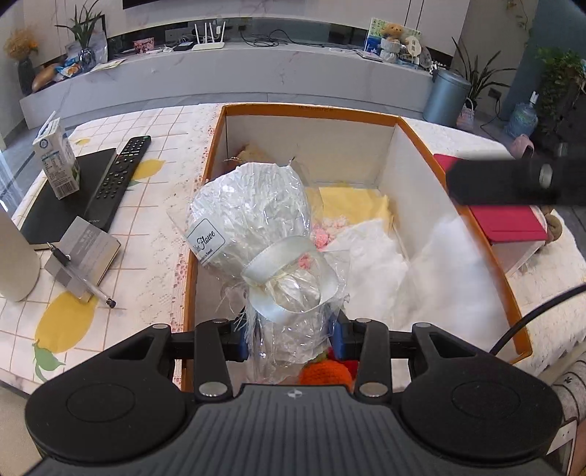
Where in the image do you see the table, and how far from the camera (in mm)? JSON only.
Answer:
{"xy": [154, 256], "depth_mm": 273}

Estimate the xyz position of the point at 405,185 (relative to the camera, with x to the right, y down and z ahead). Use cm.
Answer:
(12.7, -6.7, 29.0)

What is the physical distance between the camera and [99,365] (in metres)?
0.059

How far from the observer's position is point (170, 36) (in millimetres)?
1284

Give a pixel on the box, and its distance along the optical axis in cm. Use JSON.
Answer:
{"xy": [311, 110], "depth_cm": 28.2}

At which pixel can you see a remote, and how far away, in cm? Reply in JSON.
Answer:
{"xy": [119, 179], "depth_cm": 32.9}

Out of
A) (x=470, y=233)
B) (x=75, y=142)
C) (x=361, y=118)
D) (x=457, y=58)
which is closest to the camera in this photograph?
(x=470, y=233)

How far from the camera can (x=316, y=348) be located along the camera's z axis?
0.116 m

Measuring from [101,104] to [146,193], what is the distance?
177.1 cm

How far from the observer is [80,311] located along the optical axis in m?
0.214

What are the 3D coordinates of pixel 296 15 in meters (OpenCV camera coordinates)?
(0.015, -1.467, 1.302)

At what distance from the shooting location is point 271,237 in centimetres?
11.8

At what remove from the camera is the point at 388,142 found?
31.6cm

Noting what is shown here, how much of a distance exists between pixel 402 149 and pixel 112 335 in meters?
0.367

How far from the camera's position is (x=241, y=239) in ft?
0.380

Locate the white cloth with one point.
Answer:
(440, 278)

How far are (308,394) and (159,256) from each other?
0.864 feet

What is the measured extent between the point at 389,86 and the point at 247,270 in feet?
6.129

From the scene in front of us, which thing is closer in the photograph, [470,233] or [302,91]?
[470,233]

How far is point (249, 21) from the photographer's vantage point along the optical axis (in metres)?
1.311

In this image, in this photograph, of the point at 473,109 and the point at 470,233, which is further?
the point at 473,109
